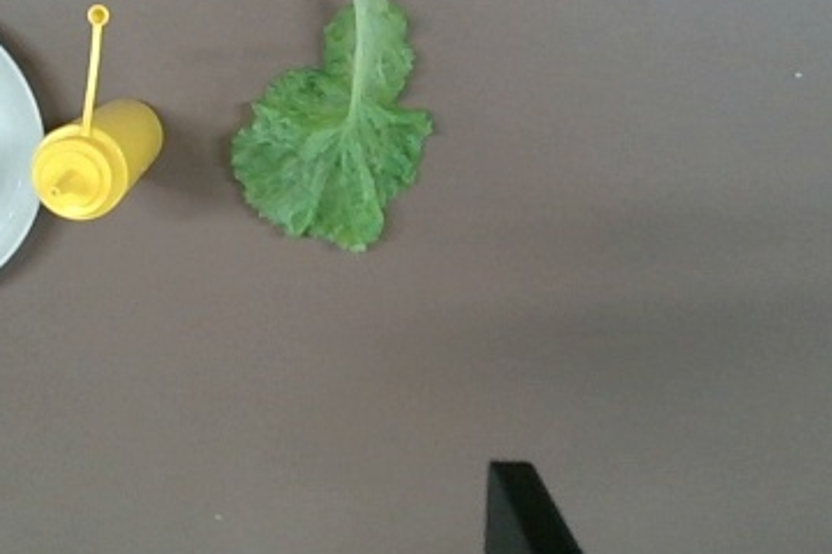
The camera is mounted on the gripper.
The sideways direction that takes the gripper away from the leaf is left.
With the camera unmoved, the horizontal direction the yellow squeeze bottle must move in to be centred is right.
